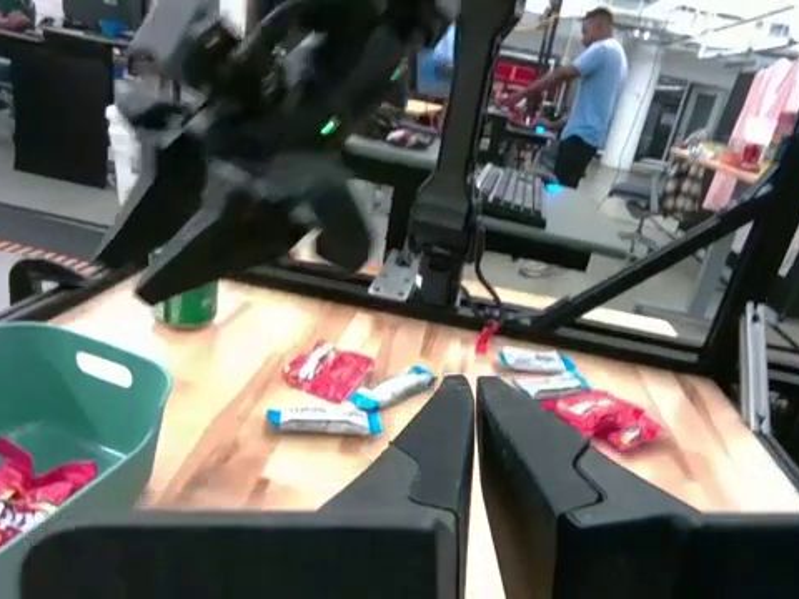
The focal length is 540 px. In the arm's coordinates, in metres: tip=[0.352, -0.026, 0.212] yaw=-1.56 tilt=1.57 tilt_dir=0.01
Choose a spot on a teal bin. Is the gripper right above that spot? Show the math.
Teal bin: pixel (39, 383)
Spot straight below the gripper: below the picture
Gap right in the picture ≈ -0.250 m
Gap up in the picture ≈ 0.234 m
Picture right, in the arm's axes = (cos(yaw), sin(yaw)) = (cos(-1.56), sin(-1.56)) = (0.011, -1.000)
Picture up, in the arm's axes = (-sin(yaw), cos(yaw)) = (1.000, 0.011)
Move = gap right × picture right + gap up × picture up = -0.250 × (0.011, -1.000) + 0.234 × (1.000, 0.011) = (0.231, 0.253) m
Goal = tip + move = (0.352, -0.026) + (0.231, 0.253) = (0.583, 0.227) m
Distance to move = √(0.231² + 0.253²) = 0.343 m
Lined up (within 0.02 m)? 0.343 ≥ 0.02, so no
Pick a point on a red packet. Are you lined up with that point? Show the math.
Red packet: pixel (5, 499)
Spot straight below the gripper: below the picture
Gap right in the picture ≈ -0.214 m
Gap up in the picture ≈ 0.149 m
Picture right, in the arm's axes = (cos(yaw), sin(yaw)) = (cos(-1.56), sin(-1.56)) = (0.011, -1.000)
Picture up, in the arm's axes = (-sin(yaw), cos(yaw)) = (1.000, 0.011)
Move = gap right × picture right + gap up × picture up = -0.214 × (0.011, -1.000) + 0.149 × (1.000, 0.011) = (0.147, 0.216) m
Goal = tip + move = (0.352, -0.026) + (0.147, 0.216) = (0.499, 0.190) m
Distance to move = √(0.147² + 0.216²) = 0.261 m
Lined up (within 0.02 m)? 0.261 ≥ 0.02, so no
